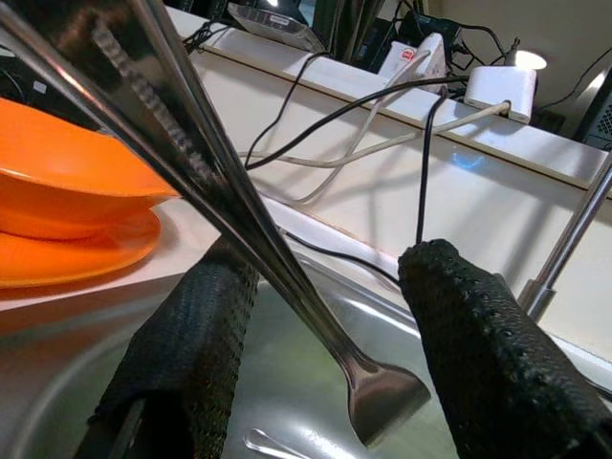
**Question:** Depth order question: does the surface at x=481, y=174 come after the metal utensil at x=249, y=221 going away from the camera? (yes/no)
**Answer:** Yes

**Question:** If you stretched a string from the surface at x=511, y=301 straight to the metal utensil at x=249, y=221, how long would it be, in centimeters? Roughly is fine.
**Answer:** About 5cm

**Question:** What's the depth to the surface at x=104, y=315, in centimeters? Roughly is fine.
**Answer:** About 21cm

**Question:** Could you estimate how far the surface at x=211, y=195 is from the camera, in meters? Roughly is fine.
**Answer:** About 0.07m

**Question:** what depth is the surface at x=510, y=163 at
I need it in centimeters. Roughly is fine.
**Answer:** About 44cm

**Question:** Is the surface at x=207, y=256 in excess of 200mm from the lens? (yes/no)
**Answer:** No

